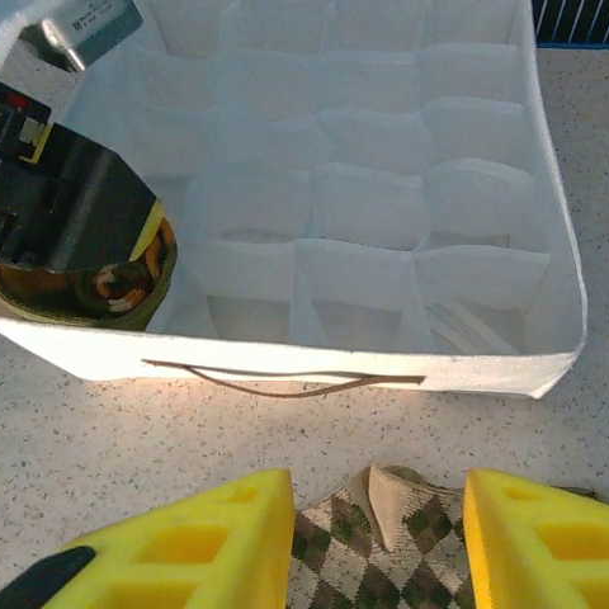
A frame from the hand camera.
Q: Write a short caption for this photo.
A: Robot grippers work around a white compartment organizer, with a patterned cloth between the yellow fingers and a rolled one in the box.
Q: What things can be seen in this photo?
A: A white divided storage box with a brown handle, a rolled-up patterned fabric item, a patterned sock-like cloth, yellow gripper fingers, another black and yellow gripper, and part of a blue-edged object are on or above a speckled surface.
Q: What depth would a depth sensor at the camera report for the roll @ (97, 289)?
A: 28.4cm
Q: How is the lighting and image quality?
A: The picture is a bit grainy and soft, with a cool cast over the box and a warmer glow along its front edge.
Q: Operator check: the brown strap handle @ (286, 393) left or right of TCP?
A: left
